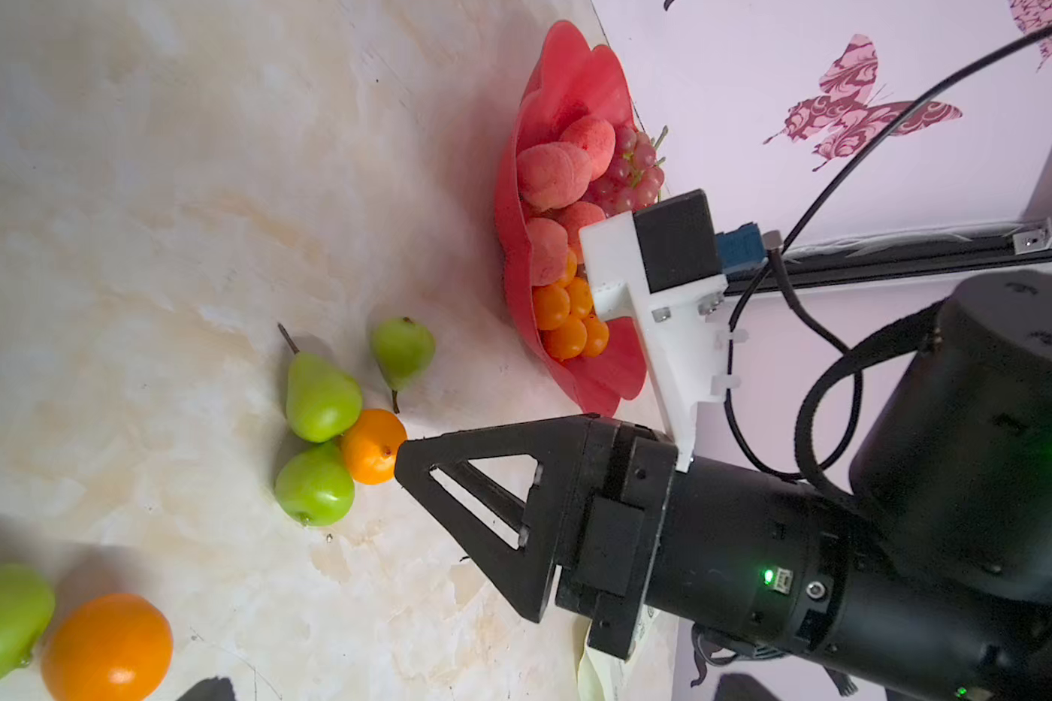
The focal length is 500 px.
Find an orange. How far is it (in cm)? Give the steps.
Position in the image: (109, 651)
Edges: (70, 615), (145, 697)
Span in the image = √((145 − 70)² + (697 − 615)²) = 111 px
Physical span ≈ 3.1 cm
Distance from the camera = focal length × physical span / span in the image = 500 × 3.1 / 111 = 14.0 cm
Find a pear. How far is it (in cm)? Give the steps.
Position in the image: (324, 394)
Edges: (287, 384), (353, 378)
Span in the image = √((353 − 287)² + (384 − 378)²) = 66 px
Physical span ≈ 2.6 cm
Distance from the camera = focal length × physical span / span in the image = 500 × 2.6 / 66 = 19.7 cm
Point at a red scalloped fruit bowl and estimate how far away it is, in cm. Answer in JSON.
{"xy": [575, 83], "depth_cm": 35.9}
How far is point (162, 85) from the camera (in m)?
0.177
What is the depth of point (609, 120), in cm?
40.1
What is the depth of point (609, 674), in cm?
46.9
